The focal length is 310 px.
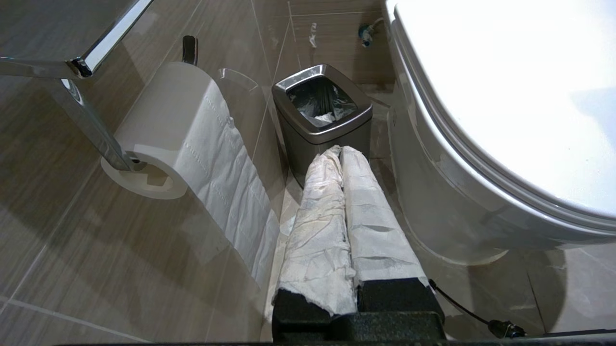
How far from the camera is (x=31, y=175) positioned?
20.6cm

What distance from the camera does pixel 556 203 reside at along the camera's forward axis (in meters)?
0.339

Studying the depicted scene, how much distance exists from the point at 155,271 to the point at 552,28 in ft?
2.231

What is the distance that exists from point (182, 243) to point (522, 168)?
0.420 metres

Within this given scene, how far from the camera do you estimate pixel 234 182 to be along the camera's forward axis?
0.318 meters

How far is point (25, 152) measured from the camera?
0.664 ft

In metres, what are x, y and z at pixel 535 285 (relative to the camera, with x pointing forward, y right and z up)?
(0.684, 0.505, -0.240)

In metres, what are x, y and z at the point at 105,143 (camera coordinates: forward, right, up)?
(0.184, -0.121, 0.021)

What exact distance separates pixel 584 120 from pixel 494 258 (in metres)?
0.420

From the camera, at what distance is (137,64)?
0.302 meters

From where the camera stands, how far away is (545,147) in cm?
37.3

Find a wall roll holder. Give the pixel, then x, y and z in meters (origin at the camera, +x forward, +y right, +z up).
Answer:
(92, 120), at (0.170, -0.119, 0.032)

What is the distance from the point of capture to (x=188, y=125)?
237 mm

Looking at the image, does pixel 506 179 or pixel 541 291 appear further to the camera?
pixel 541 291

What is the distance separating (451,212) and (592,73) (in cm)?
29.1

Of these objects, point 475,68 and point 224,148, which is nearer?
point 224,148

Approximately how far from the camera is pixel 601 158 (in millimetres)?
358

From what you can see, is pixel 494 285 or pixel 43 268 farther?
pixel 494 285
